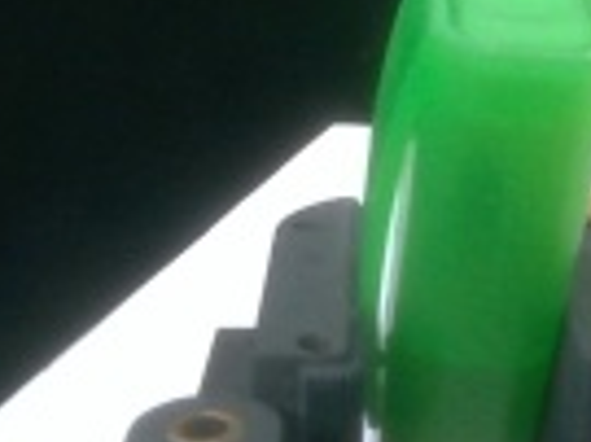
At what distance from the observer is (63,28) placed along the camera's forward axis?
1329 mm

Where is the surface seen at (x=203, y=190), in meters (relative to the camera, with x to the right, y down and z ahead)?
(-0.138, -0.047, 1.469)

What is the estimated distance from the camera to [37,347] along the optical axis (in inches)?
52.63

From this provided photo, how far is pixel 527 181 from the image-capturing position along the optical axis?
74mm

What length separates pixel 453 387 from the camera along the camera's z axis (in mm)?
83

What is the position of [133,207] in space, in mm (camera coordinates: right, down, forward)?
(-233, -20, 1404)

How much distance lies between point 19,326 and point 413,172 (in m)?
1.31

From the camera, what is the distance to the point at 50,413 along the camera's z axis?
0.50 m

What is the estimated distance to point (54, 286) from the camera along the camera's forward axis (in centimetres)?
134.4

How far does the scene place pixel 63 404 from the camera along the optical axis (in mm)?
503

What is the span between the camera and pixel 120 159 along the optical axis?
4.551 ft

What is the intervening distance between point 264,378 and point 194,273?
0.48 m

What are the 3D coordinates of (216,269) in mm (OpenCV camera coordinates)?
(-44, 28, 553)

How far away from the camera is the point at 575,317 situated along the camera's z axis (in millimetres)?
80
